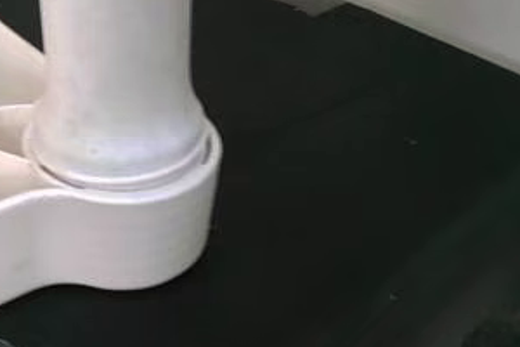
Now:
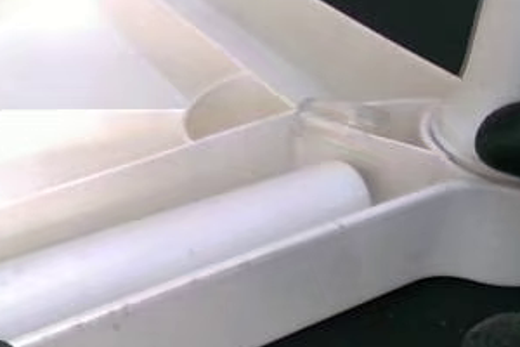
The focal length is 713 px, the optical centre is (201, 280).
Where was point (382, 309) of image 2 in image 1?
out of view
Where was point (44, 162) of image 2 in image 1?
out of view
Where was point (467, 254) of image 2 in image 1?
[74, 262]
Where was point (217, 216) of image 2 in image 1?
out of view
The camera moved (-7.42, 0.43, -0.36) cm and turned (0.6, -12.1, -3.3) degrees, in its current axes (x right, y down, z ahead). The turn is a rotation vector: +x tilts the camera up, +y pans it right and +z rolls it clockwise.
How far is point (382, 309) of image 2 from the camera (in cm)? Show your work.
Same point in image 1: out of view, so can't triangulate
Estimated depth ≈ 22.4 cm
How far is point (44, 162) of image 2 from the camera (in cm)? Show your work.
Same point in image 1: out of view, so can't triangulate
Estimated depth ≈ 25.8 cm
